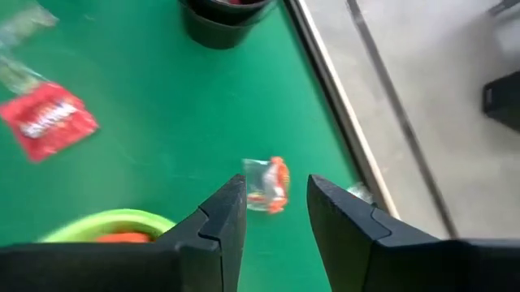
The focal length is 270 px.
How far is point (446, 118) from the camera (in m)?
1.716
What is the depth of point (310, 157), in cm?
41.5
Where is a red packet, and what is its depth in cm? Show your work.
Pixel: (49, 120)
Edges: (33, 91), (64, 148)
Apparent size = √((64 − 33)² + (148 − 91)²) = 65 px
True size ≈ 8.0 cm
Depth = focal length × true size ÷ apparent size = 270 × 8.0 ÷ 65 = 33.2 cm
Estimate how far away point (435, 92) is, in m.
1.744
